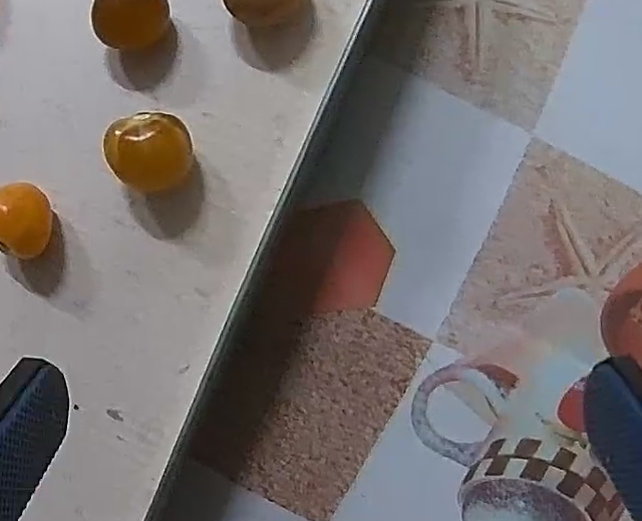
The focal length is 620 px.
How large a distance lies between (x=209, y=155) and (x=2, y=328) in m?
0.085

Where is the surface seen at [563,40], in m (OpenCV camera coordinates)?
(0.073, -0.064, 0.165)

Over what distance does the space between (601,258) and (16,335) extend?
0.572 feet

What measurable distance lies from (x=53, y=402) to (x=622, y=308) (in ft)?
0.484

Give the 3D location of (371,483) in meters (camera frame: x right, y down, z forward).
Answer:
(0.014, 0.064, 0.168)

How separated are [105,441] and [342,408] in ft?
0.231

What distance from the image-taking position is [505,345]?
0.165m

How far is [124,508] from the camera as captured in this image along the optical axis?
0.555ft

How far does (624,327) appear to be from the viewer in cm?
16.2

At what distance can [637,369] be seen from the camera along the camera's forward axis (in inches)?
4.03

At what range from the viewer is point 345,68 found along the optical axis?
145 mm

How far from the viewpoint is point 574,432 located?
16.2 cm

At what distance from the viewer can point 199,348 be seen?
0.169 meters

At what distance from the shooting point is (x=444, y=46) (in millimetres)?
168

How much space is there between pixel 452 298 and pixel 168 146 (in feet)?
0.282

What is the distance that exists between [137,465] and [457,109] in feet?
0.454

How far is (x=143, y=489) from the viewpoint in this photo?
0.555 feet

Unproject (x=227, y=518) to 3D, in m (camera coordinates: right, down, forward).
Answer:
(-0.027, 0.077, 0.171)
